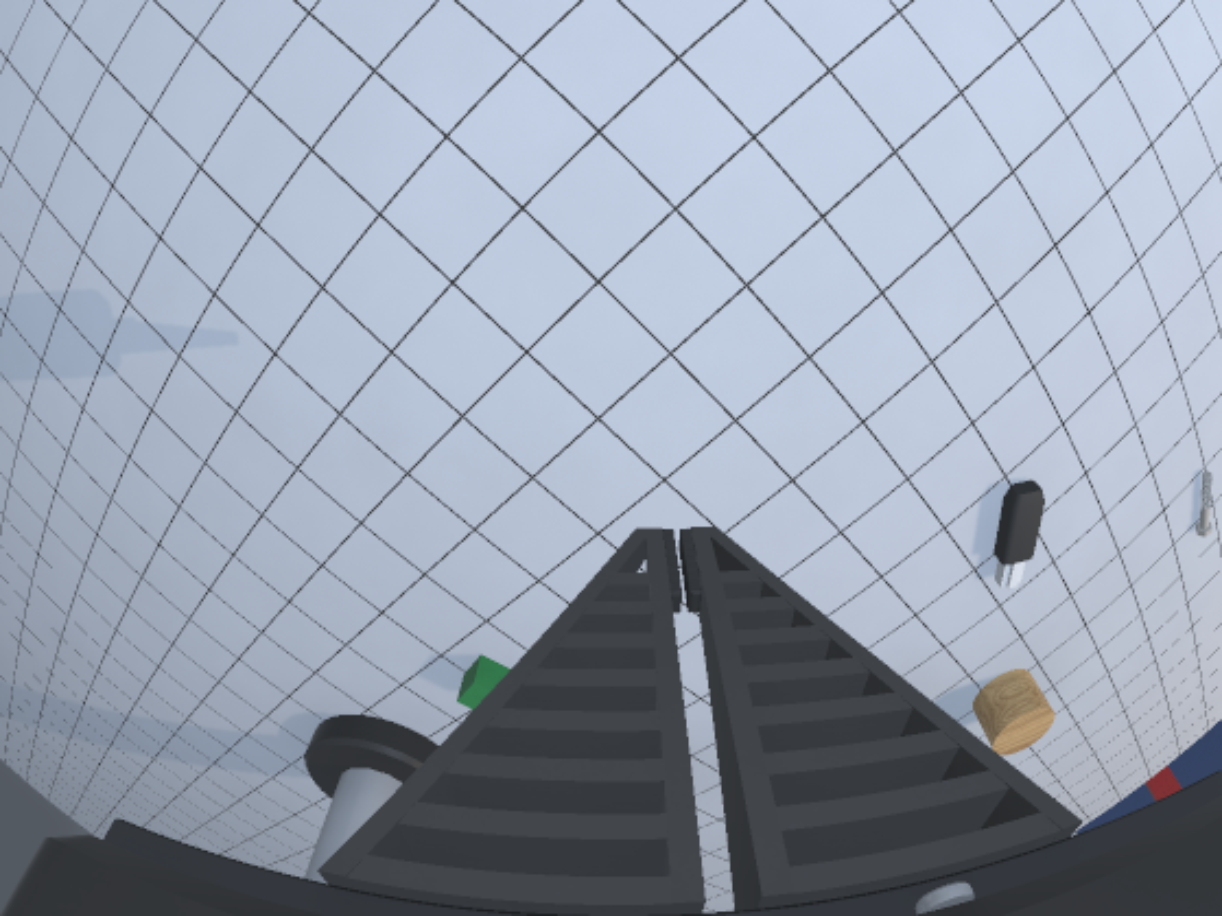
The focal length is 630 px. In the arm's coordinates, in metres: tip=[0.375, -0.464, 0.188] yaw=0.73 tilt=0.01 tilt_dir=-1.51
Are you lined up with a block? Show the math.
Block: at (479, 680)
Going straight down, the gripper lands at: (650, 344)
Gap right in the image ≈ -0.071 m
Gap up in the image ≈ -0.147 m
Image right, in the arm's axes = (cos(yaw), sin(yaw)) = (cos(0.73), sin(0.73)) = (0.745, 0.667)
Image up, in the arm's axes = (-sin(yaw), cos(yaw)) = (-0.667, 0.745)
Move = gap right · image right + gap up · image up = -0.071 · (0.745, 0.667) + (-0.147) · (-0.667, 0.745) = (0.045, -0.157) m
New position = tip + move = (0.375, -0.464) + (0.045, -0.157) = (0.420, -0.621) m
Distance to move = √(0.045² + (-0.157)²) = 0.163 m
Lined up (within 0.02 m)? 0.163 ≥ 0.02, so no
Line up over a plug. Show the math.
Plug: at (1017, 532)
Going straight down, the gripper lands at: (650, 344)
Gap right in the image ≈ 0.160 m
Gap up in the image ≈ -0.075 m
Image right, in the arm's axes = (cos(yaw), sin(yaw)) = (cos(0.73), sin(0.73)) = (0.745, 0.667)
Image up, in the arm's axes = (-sin(yaw), cos(yaw)) = (-0.667, 0.745)
Move = gap right · image right + gap up · image up = 0.160 · (0.745, 0.667) + (-0.075) · (-0.667, 0.745) = (0.169, 0.051) m
New position = tip + move = (0.375, -0.464) + (0.169, 0.051) = (0.544, -0.413) m
Distance to move = √(0.169² + 0.051²) = 0.177 m
Lined up before moving (within 0.02 m)? 0.177 ≥ 0.02, so no
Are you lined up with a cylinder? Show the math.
Cylinder: at (1013, 711)
Going straight down, the gripper lands at: (650, 344)
Gap right in the image ≈ 0.196 m
Gap up in the image ≈ -0.184 m
Image right, in the arm's axes = (cos(yaw), sin(yaw)) = (cos(0.73), sin(0.73)) = (0.745, 0.667)
Image up, in the arm's axes = (-sin(yaw), cos(yaw)) = (-0.667, 0.745)
Move = gap right · image right + gap up · image up = 0.196 · (0.745, 0.667) + (-0.184) · (-0.667, 0.745) = (0.269, -0.006) m
New position = tip + move = (0.375, -0.464) + (0.269, -0.006) = (0.644, -0.470) m
Distance to move = √(0.269² + (-0.006)²) = 0.269 m
Lined up (within 0.02 m)? 0.269 ≥ 0.02, so no
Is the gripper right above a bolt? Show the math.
Bolt: at (1205, 506)
Going straight down, the gripper lands at: (650, 344)
Gap right in the image ≈ 0.307 m
Gap up in the image ≈ -0.077 m
Image right, in the arm's axes = (cos(yaw), sin(yaw)) = (cos(0.73), sin(0.73)) = (0.745, 0.667)
Image up, in the arm's axes = (-sin(yaw), cos(yaw)) = (-0.667, 0.745)
Move = gap right · image right + gap up · image up = 0.307 · (0.745, 0.667) + (-0.077) · (-0.667, 0.745) = (0.280, 0.147) m
New position = tip + move = (0.375, -0.464) + (0.280, 0.147) = (0.655, -0.317) m
Distance to move = √(0.280² + 0.147²) = 0.316 m
Lined up (within 0.02 m)? 0.316 ≥ 0.02, so no
